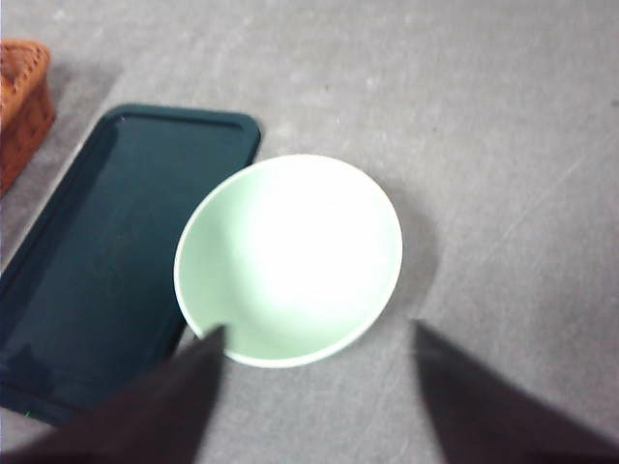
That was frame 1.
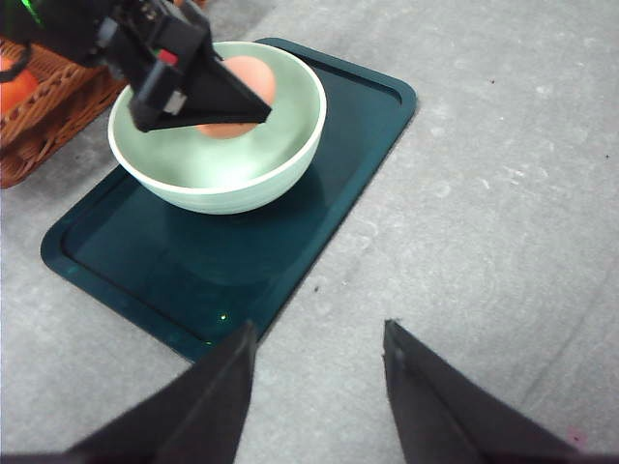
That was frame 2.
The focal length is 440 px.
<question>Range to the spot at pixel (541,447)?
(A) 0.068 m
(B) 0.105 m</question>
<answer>(A) 0.068 m</answer>
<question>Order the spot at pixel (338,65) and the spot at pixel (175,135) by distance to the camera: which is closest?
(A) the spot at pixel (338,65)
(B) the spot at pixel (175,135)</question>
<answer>(B) the spot at pixel (175,135)</answer>
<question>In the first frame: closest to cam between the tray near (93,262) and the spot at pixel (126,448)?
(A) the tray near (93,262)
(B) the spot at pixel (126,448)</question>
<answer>(B) the spot at pixel (126,448)</answer>
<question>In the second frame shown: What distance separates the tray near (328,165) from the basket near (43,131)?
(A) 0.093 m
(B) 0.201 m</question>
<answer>(B) 0.201 m</answer>
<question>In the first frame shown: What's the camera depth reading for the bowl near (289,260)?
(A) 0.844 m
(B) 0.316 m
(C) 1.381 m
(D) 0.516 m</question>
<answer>(B) 0.316 m</answer>
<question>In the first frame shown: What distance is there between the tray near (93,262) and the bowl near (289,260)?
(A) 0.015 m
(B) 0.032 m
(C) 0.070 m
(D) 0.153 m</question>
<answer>(D) 0.153 m</answer>
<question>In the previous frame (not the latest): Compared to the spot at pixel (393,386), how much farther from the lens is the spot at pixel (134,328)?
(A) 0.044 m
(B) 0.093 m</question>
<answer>(A) 0.044 m</answer>
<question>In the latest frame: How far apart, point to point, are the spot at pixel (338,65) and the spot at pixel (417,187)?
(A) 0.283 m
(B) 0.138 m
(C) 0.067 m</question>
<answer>(B) 0.138 m</answer>
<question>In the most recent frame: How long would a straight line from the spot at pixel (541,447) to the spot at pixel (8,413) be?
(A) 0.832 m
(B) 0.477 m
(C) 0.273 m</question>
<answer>(C) 0.273 m</answer>
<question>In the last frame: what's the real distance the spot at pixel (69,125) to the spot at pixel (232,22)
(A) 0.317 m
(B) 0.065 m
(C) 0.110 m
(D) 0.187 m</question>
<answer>(D) 0.187 m</answer>
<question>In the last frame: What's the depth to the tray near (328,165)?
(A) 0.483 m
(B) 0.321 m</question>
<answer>(B) 0.321 m</answer>
